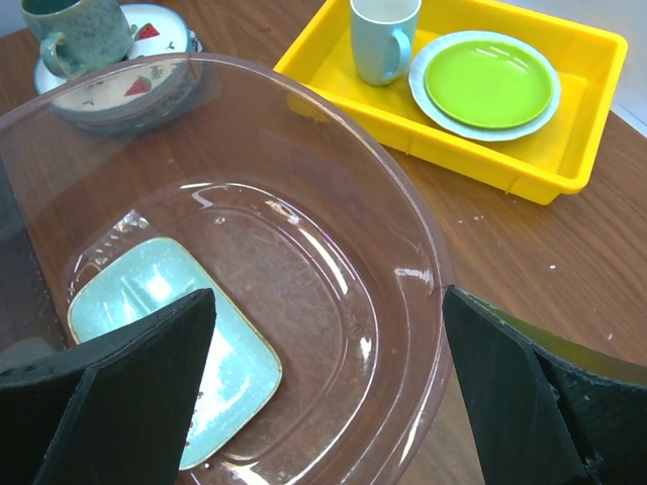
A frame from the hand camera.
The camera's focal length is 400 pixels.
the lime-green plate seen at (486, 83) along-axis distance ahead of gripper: 38.8 cm
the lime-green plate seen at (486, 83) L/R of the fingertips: right
